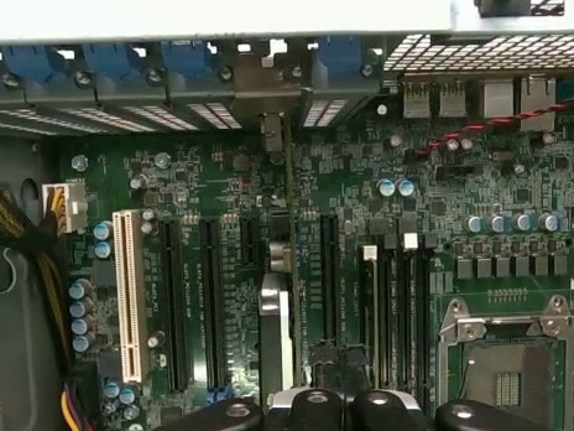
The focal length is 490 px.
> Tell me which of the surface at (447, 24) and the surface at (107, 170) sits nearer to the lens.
The surface at (447, 24)
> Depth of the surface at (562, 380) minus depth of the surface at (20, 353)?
Around 36 mm
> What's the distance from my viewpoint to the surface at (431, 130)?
Around 248 mm
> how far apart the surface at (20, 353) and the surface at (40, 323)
Around 20 mm
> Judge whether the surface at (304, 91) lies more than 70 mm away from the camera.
Yep
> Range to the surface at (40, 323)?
Around 241 mm
